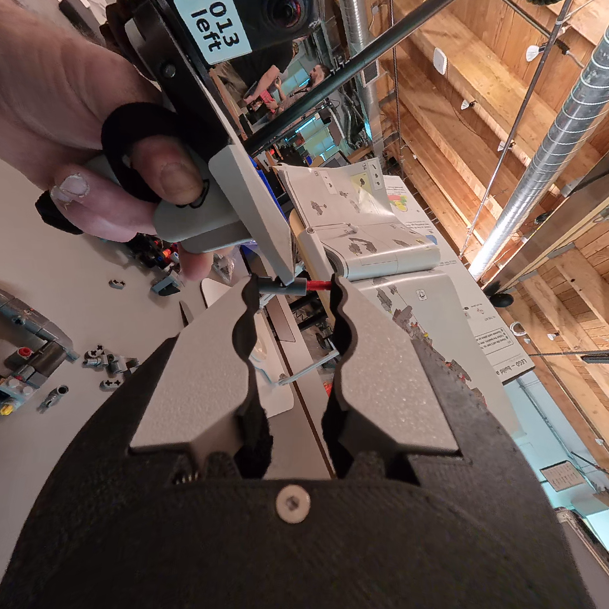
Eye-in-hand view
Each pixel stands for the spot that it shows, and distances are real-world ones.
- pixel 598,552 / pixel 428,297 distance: 69.8 cm
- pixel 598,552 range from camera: 61.6 cm
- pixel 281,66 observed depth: 292.6 cm
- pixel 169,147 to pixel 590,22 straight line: 331.8 cm
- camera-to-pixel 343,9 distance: 439.5 cm
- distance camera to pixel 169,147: 12.7 cm
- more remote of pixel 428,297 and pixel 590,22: Pixel 590,22
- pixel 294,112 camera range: 101.1 cm
